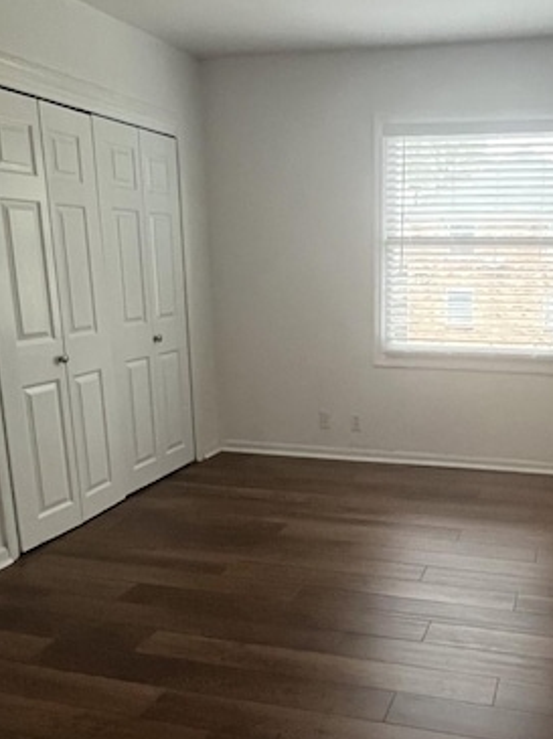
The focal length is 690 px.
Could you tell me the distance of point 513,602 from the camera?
268cm

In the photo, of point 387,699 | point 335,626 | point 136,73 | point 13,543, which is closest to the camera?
point 387,699

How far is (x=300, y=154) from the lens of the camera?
476cm

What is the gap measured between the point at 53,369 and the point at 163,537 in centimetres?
101

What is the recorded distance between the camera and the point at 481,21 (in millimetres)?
3801

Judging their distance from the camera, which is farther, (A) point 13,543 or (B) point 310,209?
(B) point 310,209

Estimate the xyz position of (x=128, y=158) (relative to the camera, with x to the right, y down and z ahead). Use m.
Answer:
(-0.76, -1.17, 4.28)

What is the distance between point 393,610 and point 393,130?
3.09m

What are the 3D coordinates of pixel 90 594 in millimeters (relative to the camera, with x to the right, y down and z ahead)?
(-754, 986, 3110)

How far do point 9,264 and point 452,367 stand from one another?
2.62 meters

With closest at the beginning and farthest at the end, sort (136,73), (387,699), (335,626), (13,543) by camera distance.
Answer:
(387,699), (335,626), (13,543), (136,73)

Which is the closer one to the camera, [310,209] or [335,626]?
[335,626]

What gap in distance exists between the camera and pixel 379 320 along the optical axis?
467 centimetres

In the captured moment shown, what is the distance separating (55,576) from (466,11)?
3.48 meters

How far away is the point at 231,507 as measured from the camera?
160 inches

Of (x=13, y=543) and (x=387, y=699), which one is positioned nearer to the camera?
(x=387, y=699)

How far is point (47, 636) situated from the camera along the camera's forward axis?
9.13 feet

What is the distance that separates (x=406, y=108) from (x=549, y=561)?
2.95m

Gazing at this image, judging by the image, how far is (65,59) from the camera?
383 centimetres

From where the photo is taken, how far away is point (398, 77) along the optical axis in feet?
14.5

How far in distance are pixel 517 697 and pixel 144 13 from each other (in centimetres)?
384

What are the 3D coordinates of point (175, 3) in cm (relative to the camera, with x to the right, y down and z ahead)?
(-45, -184, 385)

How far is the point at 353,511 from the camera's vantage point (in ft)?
12.7
